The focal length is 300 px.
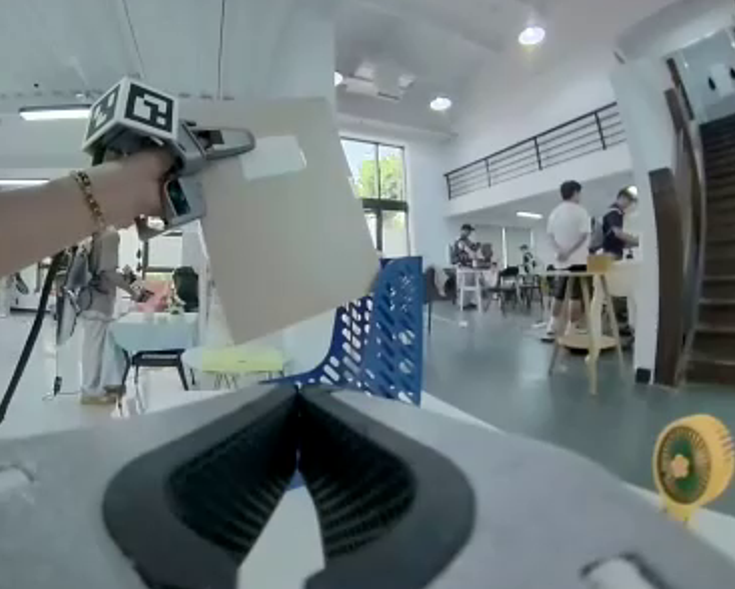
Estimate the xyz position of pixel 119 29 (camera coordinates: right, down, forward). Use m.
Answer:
(-1.771, -1.924, 1.200)

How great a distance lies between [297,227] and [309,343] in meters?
1.19

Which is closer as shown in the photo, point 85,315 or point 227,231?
point 227,231

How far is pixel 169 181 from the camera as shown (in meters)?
0.25

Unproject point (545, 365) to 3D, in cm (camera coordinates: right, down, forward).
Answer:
(149.1, 62.2, 248.0)

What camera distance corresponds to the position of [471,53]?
18.242 ft

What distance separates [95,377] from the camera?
1607mm

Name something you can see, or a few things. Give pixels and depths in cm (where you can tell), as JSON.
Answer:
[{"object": "blue holder", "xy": [381, 333]}, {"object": "folder", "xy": [271, 221], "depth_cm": 36.3}]

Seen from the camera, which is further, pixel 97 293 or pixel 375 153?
pixel 375 153

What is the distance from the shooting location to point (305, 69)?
1386 millimetres

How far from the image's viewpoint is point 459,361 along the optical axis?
2.82 metres

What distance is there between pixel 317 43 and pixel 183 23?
1123 mm

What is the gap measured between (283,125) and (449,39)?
7.18 meters

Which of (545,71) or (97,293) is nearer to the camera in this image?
(97,293)

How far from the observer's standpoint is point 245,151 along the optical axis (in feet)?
1.07

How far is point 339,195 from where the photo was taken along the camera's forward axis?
0.41 m

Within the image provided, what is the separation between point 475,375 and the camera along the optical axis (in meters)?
2.47

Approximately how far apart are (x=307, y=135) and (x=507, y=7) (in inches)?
282.47
